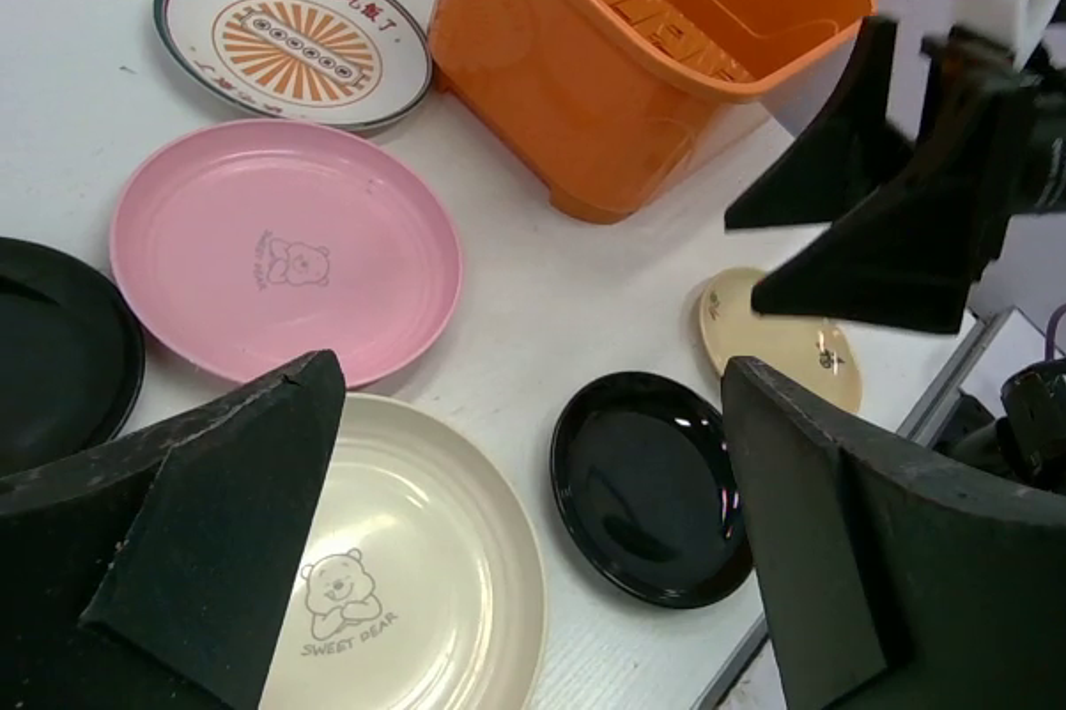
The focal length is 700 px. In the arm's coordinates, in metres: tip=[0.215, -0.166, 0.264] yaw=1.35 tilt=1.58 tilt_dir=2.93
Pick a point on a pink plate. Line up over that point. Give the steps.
Pink plate: at (273, 239)
Going straight down, the gripper lands at: (331, 635)
Offset right in the image ≈ -0.084 m
Offset up in the image ≈ 0.217 m
Image right, in the arm's axes = (cos(yaw), sin(yaw)) = (cos(1.35), sin(1.35)) = (0.219, 0.976)
Image up, in the arm's axes = (-sin(yaw), cos(yaw)) = (-0.976, 0.219)
Move = offset right * image right + offset up * image up = -0.084 * (0.219, 0.976) + 0.217 * (-0.976, 0.219) = (-0.230, -0.034) m
Target = tip + move = (0.215, -0.166) + (-0.230, -0.034) = (-0.015, -0.200) m
Distance to move = sqrt((-0.230)^2 + (-0.034)^2) = 0.232 m
Lined up to begin with (within 0.02 m)? 0.232 >= 0.02, so no
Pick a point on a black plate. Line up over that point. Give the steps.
Black plate: at (643, 484)
Going straight down, the gripper lands at: (331, 635)
Offset right in the image ≈ 0.168 m
Offset up in the image ≈ 0.103 m
Image right, in the arm's axes = (cos(yaw), sin(yaw)) = (cos(1.35), sin(1.35)) = (0.219, 0.976)
Image up, in the arm's axes = (-sin(yaw), cos(yaw)) = (-0.976, 0.219)
Move = offset right * image right + offset up * image up = 0.168 * (0.219, 0.976) + 0.103 * (-0.976, 0.219) = (-0.064, 0.187) m
Target = tip + move = (0.215, -0.166) + (-0.064, 0.187) = (0.151, 0.021) m
Distance to move = sqrt((-0.064)^2 + 0.187^2) = 0.198 m
Lined up to begin with (within 0.02 m)? 0.198 >= 0.02, so no
